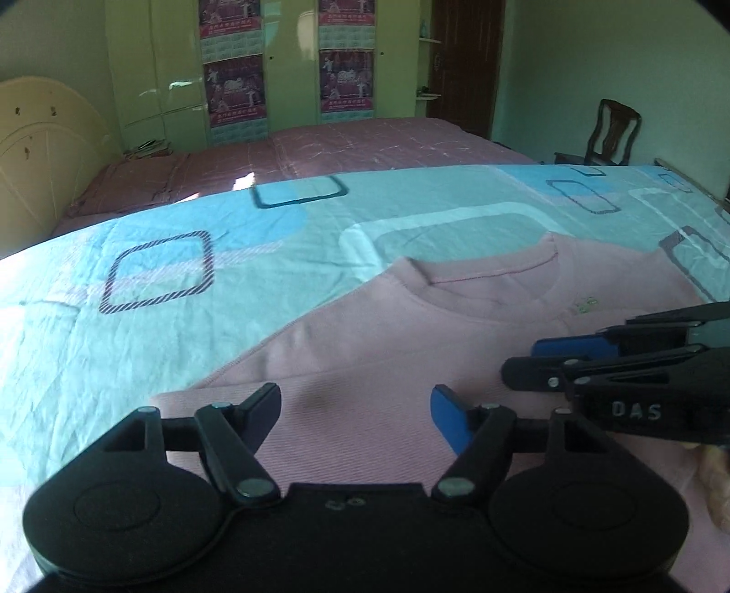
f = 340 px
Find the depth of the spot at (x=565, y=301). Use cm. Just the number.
24.2
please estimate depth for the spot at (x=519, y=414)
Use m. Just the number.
0.167
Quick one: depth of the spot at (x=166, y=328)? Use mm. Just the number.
216
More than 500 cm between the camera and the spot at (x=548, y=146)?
Nope.
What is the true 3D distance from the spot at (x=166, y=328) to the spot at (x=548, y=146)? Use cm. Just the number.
340.0
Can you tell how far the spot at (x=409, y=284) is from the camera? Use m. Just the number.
0.246
